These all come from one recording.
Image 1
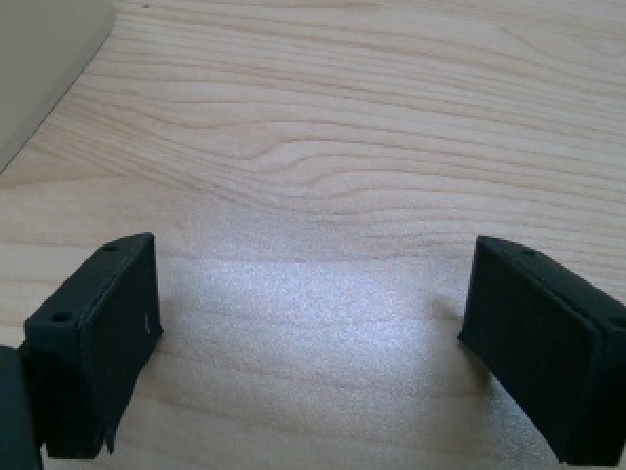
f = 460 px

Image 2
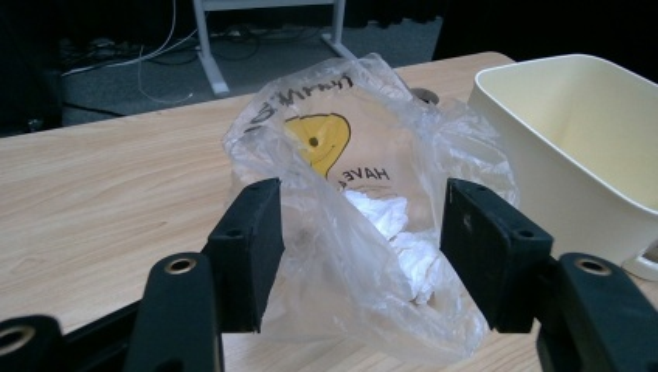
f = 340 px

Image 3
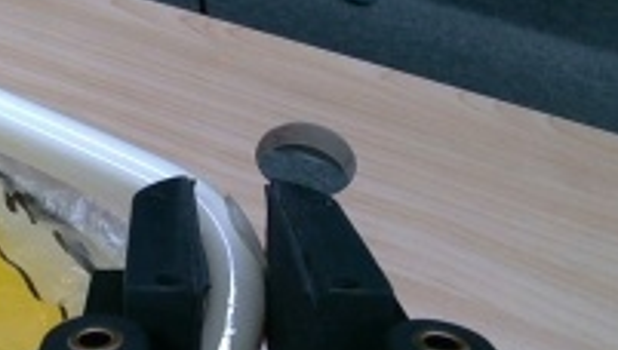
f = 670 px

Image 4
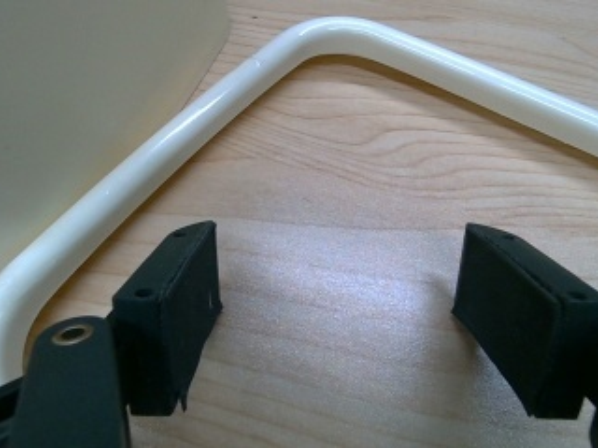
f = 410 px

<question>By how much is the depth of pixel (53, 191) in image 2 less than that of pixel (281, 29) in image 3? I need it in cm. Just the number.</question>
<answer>111.6</answer>
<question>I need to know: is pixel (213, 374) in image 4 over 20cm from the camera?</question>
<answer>No.</answer>
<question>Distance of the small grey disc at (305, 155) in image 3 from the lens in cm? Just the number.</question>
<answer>34.9</answer>
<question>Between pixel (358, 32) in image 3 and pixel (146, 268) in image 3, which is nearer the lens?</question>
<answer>pixel (146, 268) in image 3</answer>
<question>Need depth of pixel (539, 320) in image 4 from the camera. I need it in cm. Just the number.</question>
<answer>6.5</answer>
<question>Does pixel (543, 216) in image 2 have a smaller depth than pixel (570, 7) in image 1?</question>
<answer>No.</answer>
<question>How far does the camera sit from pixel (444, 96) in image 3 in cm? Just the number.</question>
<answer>39.3</answer>
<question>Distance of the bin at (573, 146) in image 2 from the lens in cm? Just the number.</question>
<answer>32.7</answer>
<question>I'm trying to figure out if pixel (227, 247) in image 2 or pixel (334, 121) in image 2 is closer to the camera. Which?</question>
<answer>pixel (227, 247) in image 2</answer>
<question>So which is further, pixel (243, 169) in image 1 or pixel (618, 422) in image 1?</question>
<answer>pixel (243, 169) in image 1</answer>
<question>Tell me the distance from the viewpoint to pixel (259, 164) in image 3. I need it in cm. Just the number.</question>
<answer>33.9</answer>
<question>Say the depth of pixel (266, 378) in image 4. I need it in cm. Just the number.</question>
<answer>9.7</answer>
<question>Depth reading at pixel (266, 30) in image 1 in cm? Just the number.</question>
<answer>15.6</answer>
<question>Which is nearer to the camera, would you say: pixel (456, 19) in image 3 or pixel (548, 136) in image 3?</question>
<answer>pixel (548, 136) in image 3</answer>
